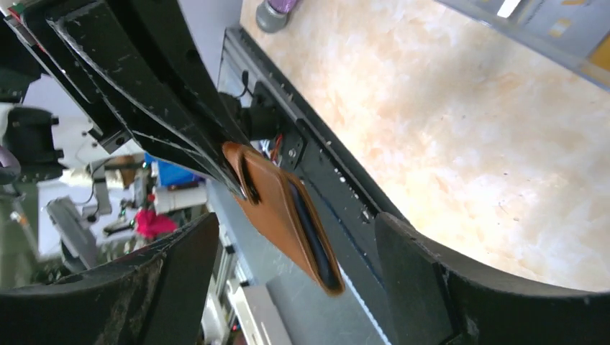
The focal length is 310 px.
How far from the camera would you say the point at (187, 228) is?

11.6 cm

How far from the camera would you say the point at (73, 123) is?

42.0 cm

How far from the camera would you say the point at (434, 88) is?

31.5 cm

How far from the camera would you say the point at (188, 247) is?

10.8 cm

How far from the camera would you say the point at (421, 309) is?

9.3 cm

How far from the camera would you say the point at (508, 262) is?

28.0 cm

